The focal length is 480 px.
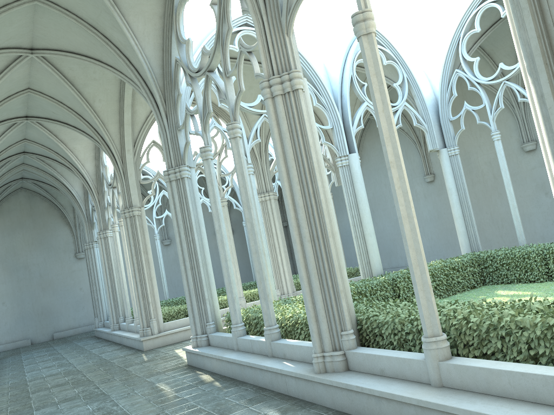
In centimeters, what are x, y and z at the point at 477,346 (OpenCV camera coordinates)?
(191, 132, 457)

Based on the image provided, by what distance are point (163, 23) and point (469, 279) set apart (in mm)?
9567

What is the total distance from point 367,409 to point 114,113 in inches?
449

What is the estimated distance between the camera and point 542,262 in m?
11.2

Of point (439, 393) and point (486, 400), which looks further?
point (439, 393)

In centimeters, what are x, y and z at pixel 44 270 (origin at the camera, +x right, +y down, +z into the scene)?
(-1172, 317, 2415)

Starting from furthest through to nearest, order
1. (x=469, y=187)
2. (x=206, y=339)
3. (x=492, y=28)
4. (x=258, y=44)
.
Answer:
1. (x=469, y=187)
2. (x=492, y=28)
3. (x=206, y=339)
4. (x=258, y=44)

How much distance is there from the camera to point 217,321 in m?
9.93

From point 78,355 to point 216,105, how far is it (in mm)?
9254

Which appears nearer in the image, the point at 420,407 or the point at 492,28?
the point at 420,407

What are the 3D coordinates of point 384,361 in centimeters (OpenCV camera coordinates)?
(113, 163, 507)

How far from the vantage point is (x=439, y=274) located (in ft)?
39.6

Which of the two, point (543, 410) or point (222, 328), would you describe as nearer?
point (543, 410)

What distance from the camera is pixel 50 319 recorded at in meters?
23.9

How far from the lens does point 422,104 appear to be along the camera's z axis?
14136 mm

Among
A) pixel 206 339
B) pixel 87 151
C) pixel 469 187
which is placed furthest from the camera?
pixel 469 187

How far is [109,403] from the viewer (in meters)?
7.88

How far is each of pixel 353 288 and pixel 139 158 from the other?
7884 millimetres

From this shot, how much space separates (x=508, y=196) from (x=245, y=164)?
8.48 meters

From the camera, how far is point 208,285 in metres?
9.91

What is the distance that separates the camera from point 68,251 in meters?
24.9

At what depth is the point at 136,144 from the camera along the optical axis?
1427 cm

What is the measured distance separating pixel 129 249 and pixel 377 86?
35.7 feet
